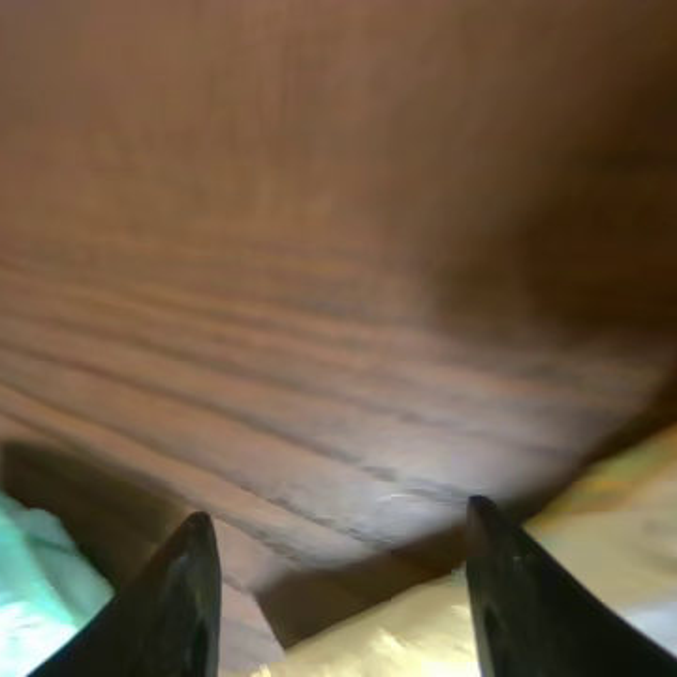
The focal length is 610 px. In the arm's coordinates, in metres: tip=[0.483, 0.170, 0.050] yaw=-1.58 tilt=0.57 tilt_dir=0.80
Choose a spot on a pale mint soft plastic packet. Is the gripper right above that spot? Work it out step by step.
Pale mint soft plastic packet: pixel (23, 591)
Going straight down, the gripper lands at: (424, 473)
Offset right in the picture ≈ -0.104 m
Offset up in the picture ≈ -0.039 m
Picture right, in the arm's axes = (cos(yaw), sin(yaw)) = (cos(-1.58), sin(-1.58)) = (-0.009, -1.000)
Picture up, in the arm's axes = (-sin(yaw), cos(yaw)) = (1.000, -0.009)
Move = offset right * picture right + offset up * picture up = -0.104 * (-0.009, -1.000) + (-0.039) * (1.000, -0.009) = (-0.038, 0.104) m
Goal = tip + move = (0.483, 0.170) + (-0.038, 0.104) = (0.445, 0.274) m
Length of the move = sqrt((-0.038)^2 + 0.104^2) = 0.111 m
Lined up (within 0.02 m)? 0.111 >= 0.02, so no
